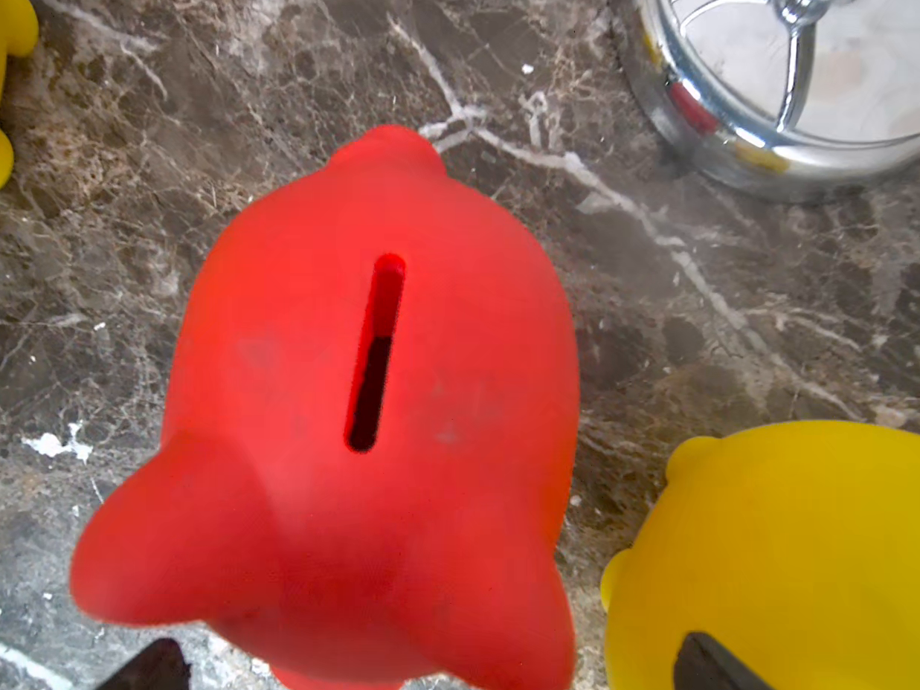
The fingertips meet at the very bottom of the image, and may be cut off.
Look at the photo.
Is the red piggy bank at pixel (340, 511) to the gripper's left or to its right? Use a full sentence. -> To reach the red piggy bank at pixel (340, 511), the hand has to go left.
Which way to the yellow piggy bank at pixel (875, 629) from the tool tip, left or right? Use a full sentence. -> Horizontally, the yellow piggy bank at pixel (875, 629) is offset from the gripper to the right.
